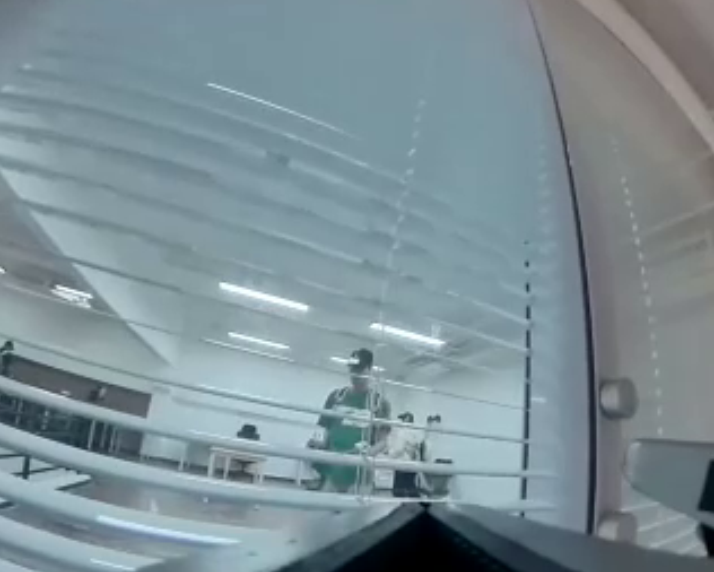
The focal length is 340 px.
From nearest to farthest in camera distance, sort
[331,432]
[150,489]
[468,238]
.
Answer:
[150,489], [331,432], [468,238]

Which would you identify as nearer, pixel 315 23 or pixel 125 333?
pixel 125 333

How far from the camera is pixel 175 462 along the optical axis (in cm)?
13.9

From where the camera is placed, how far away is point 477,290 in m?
0.229

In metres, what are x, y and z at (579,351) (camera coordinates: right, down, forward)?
(0.169, 0.047, 0.222)

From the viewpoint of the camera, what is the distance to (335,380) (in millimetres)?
175

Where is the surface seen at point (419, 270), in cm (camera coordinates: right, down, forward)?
(4.0, -1.1, 22.0)

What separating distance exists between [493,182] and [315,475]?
0.265 m

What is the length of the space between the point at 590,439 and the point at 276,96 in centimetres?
32.8

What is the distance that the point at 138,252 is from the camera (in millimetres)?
166

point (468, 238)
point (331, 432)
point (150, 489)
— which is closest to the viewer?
point (150, 489)

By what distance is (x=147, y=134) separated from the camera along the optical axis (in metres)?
0.191

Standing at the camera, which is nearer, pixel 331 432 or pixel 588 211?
pixel 331 432

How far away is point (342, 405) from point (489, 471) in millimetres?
102

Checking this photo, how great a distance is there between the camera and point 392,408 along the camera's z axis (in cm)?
17.7

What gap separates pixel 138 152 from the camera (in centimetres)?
18.5

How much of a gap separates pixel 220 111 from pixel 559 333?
0.294m

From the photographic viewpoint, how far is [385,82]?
0.281 meters

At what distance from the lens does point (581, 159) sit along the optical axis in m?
0.315

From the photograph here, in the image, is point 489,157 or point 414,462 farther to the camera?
point 489,157

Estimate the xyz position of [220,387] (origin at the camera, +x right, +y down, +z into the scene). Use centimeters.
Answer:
(-6.6, 4.7, 15.6)

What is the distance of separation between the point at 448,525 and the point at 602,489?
0.582ft

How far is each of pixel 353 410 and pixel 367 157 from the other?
171mm
